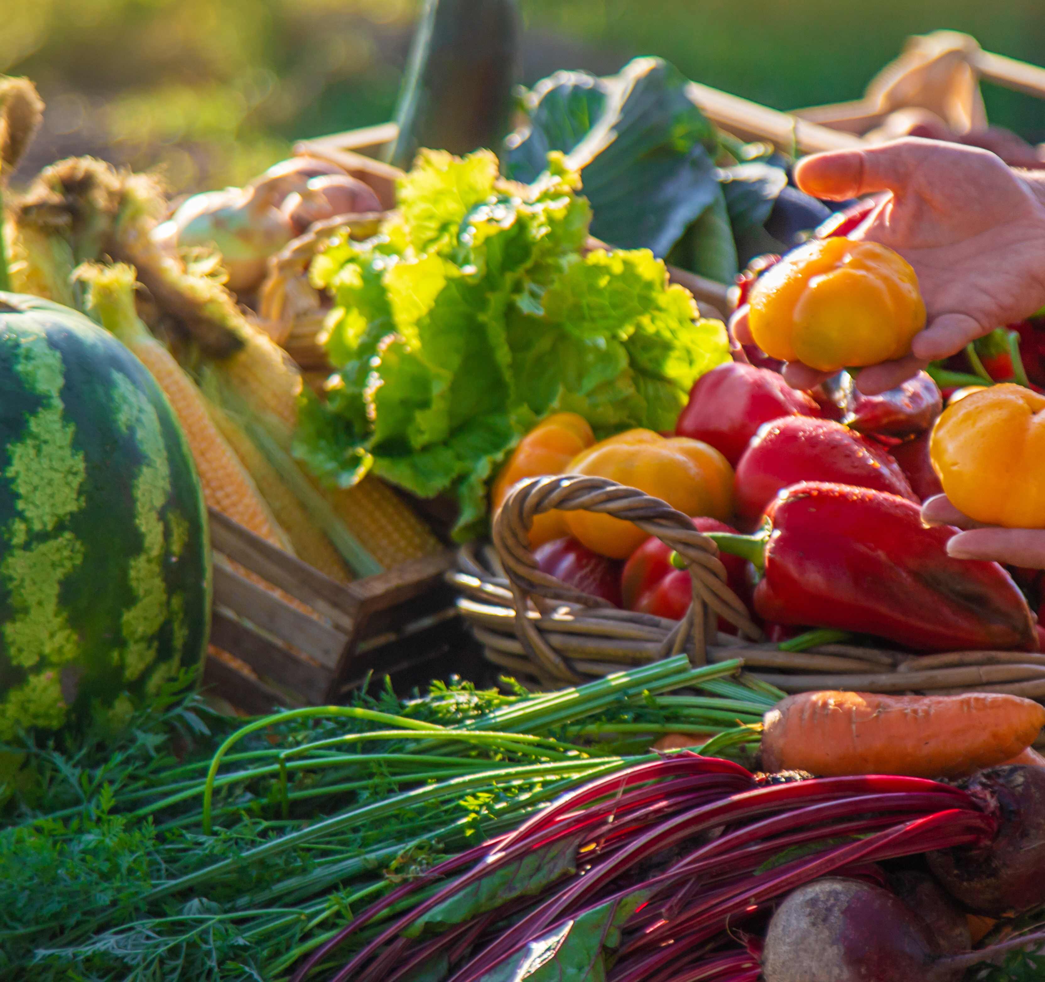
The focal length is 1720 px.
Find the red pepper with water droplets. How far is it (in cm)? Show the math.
Pixel: (811, 462)
Edge pixels: (738, 468), (890, 458)
Size in the image = √((890 - 738)² + (468 - 458)²) = 152 px
True size ≈ 8.0 cm
Depth = focal length × true size / size in the image = 1720 × 8.0 / 152 = 90.5 cm
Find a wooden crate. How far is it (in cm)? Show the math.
Pixel: (331, 642)
Edge pixels: (212, 624), (457, 626)
Size in the image = √((457 - 212)² + (626 - 624)²) = 245 px
True size ≈ 14.6 cm
Depth = focal length × true size / size in the image = 1720 × 14.6 / 245 = 102.5 cm
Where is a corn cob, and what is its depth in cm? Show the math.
Pixel: (186, 409)
Edge pixels: (96, 268), (286, 550)
Size in the image = √((286 - 96)² + (550 - 268)²) = 340 px
True size ≈ 20.9 cm
Depth = focal length × true size / size in the image = 1720 × 20.9 / 340 = 105.7 cm
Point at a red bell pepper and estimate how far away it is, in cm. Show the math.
Pixel: (878, 572)
Edge pixels: (712, 535), (1035, 629)
Size in the image = √((1035 - 712)² + (629 - 535)²) = 336 px
True size ≈ 16.4 cm
Depth = focal length × true size / size in the image = 1720 × 16.4 / 336 = 84.0 cm
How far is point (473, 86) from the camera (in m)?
1.48
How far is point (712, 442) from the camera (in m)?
0.98
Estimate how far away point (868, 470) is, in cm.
88.5
